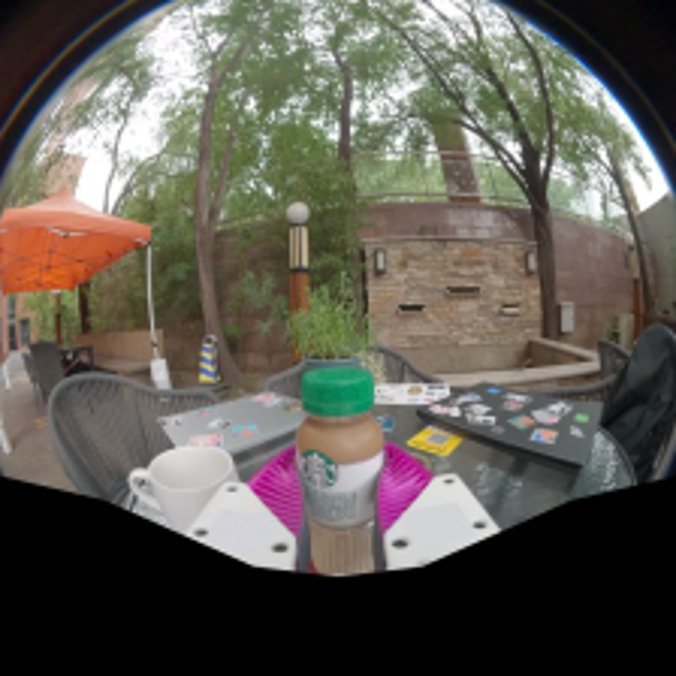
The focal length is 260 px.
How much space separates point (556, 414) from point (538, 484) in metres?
0.191

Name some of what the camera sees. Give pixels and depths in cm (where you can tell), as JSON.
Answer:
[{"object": "potted plant", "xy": [327, 324], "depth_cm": 59.9}, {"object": "yellow packet", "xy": [436, 445], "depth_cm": 35.5}, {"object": "bottle", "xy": [342, 469]}, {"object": "orange umbrella", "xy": [61, 242]}, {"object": "metal mesh chair", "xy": [107, 424]}, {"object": "white mug", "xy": [179, 484]}]

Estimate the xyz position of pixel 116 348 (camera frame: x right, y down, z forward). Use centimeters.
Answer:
(-388.1, 20.7, 335.4)

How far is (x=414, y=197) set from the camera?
2.924 m

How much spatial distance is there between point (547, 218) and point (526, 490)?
405.6cm

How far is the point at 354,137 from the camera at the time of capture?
284.8 centimetres

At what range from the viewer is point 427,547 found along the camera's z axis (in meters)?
0.107

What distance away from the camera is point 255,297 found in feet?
8.585

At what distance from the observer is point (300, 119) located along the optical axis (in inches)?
103.11

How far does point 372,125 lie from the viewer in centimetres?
278.5

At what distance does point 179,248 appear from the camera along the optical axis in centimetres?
313.3

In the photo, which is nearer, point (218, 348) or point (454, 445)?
point (454, 445)

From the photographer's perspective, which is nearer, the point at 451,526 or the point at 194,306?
the point at 451,526

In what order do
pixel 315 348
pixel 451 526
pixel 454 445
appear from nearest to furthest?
pixel 451 526
pixel 454 445
pixel 315 348

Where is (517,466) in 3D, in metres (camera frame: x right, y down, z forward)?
(0.231, 0.167, 0.248)

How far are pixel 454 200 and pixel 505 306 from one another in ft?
5.080

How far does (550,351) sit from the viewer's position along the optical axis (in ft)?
7.844

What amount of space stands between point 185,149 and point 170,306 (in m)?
2.587
